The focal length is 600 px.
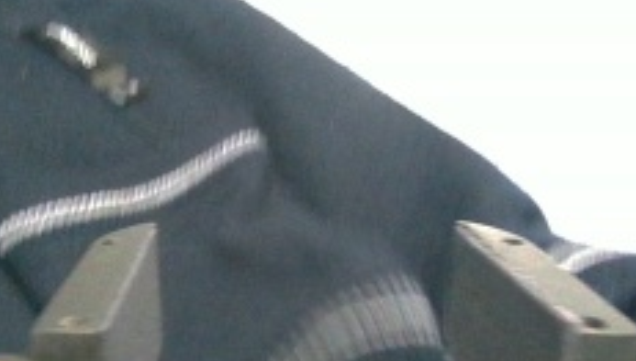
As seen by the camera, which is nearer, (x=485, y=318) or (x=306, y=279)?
(x=485, y=318)

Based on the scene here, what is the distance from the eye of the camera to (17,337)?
17.2 centimetres

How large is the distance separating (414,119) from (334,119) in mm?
29

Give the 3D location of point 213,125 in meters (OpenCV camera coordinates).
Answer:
(-0.041, -0.021, 0.232)

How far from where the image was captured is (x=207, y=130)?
0.23 metres

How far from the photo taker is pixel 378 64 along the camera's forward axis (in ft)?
0.93

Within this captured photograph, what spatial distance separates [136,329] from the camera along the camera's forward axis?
3.23 inches

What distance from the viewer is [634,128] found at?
10.32 inches

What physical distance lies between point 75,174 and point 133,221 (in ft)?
0.11

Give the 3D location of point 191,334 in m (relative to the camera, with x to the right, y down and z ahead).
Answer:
(-0.038, 0.046, 0.174)

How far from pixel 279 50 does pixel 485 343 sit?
0.613ft

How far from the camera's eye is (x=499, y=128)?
0.853ft

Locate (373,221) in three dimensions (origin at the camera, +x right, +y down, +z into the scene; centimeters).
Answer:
(1.8, 1.4, 20.5)

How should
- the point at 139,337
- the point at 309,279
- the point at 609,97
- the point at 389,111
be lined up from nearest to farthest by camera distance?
the point at 139,337 → the point at 309,279 → the point at 389,111 → the point at 609,97

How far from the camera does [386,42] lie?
29.4 centimetres

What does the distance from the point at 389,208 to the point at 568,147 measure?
9.1cm

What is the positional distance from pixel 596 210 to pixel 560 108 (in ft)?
0.18

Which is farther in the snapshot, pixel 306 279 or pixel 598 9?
pixel 598 9

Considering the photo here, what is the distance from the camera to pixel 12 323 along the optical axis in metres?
0.17

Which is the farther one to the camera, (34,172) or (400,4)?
(400,4)

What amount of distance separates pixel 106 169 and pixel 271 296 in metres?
0.08

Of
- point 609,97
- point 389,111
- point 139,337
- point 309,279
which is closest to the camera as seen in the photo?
point 139,337

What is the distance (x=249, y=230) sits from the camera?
0.20 meters
